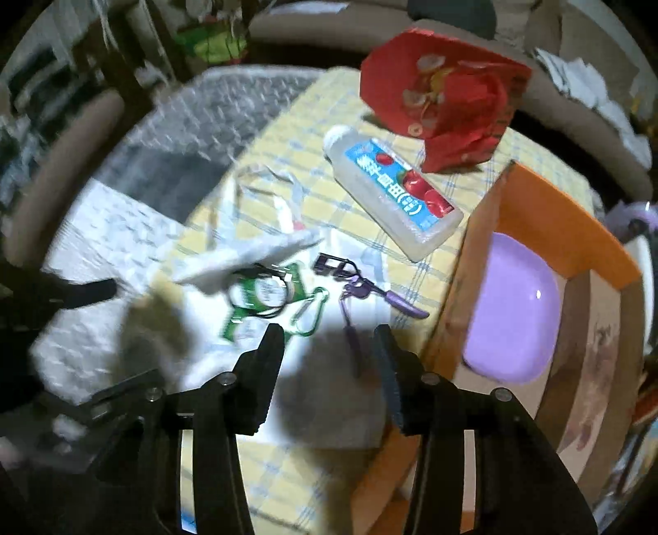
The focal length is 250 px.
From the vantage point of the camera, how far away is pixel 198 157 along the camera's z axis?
29.5 centimetres

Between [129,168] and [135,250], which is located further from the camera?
[129,168]

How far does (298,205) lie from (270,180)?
50mm

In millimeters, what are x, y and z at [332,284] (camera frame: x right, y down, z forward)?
(4, 16, 212)

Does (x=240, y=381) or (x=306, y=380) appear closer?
(x=240, y=381)

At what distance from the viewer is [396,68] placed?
0.200 m

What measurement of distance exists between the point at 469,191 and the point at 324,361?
0.239 meters

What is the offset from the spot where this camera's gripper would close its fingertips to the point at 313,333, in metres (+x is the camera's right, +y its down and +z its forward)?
(-0.012, 0.019, 0.074)

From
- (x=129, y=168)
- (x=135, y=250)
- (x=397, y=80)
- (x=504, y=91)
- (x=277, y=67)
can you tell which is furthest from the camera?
(x=277, y=67)

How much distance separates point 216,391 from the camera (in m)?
0.068

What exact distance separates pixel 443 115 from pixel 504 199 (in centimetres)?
9.6

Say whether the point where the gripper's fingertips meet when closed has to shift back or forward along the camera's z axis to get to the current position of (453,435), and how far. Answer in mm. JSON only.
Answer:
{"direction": "back", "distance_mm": 79}

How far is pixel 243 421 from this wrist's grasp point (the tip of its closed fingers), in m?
0.073

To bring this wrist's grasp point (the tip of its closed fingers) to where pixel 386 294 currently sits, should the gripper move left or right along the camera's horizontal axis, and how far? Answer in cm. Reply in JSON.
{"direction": "right", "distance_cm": 4.7}

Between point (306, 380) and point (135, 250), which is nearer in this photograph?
point (306, 380)

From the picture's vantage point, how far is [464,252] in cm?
19.9

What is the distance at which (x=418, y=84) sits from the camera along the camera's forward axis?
21.1cm

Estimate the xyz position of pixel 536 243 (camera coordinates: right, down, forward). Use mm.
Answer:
(220, -24, 199)

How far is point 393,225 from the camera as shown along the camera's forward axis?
216mm

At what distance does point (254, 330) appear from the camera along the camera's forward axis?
0.202 meters

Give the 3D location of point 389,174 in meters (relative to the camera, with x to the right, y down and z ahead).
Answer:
(0.056, -0.082, 0.213)

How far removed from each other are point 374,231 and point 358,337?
0.099m

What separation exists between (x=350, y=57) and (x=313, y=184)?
76.4cm

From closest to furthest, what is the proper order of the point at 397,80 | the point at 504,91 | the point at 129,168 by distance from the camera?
the point at 504,91, the point at 397,80, the point at 129,168

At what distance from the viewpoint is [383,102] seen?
0.822ft

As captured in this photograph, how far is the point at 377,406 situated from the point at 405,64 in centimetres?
32.2

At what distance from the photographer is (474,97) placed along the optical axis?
6.02 inches
